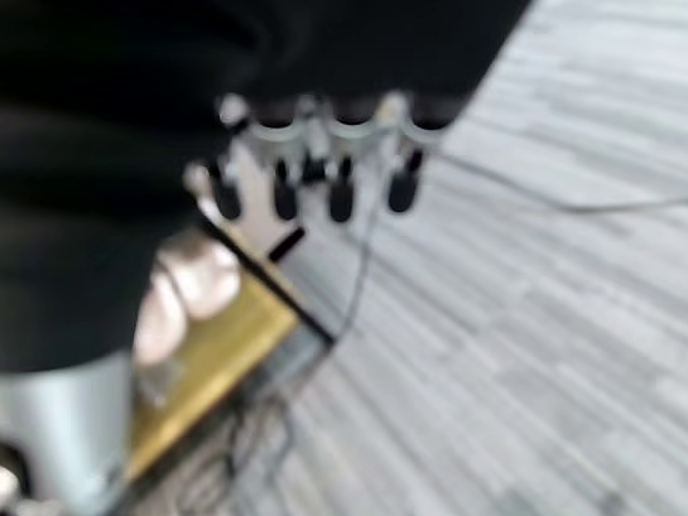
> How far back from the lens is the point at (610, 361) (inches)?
24.6 inches
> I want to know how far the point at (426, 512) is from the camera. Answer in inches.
23.2 inches
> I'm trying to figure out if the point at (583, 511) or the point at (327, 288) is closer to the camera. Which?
the point at (583, 511)
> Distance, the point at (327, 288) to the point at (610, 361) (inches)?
20.6 inches
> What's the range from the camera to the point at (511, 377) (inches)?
25.9 inches
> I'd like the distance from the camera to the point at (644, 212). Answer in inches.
29.1 inches
